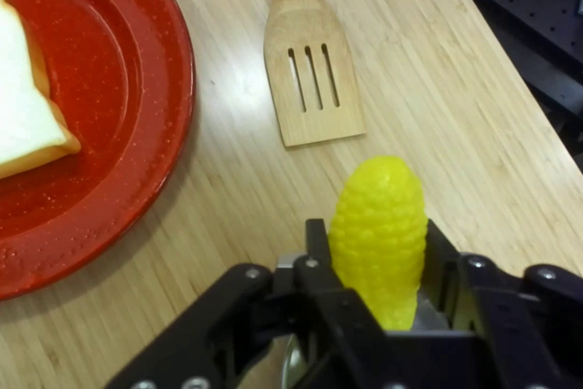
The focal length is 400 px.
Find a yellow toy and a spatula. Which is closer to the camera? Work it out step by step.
Yellow toy: pixel (377, 236), depth ≈ 14.5 cm
Spatula: pixel (309, 65), depth ≈ 27.6 cm
Comparison: 14.5 < 27.6
Closer: yellow toy
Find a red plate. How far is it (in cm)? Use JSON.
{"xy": [40, 220], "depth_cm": 23.3}
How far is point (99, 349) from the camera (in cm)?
23.5
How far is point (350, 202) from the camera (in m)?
0.149
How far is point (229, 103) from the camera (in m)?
0.266
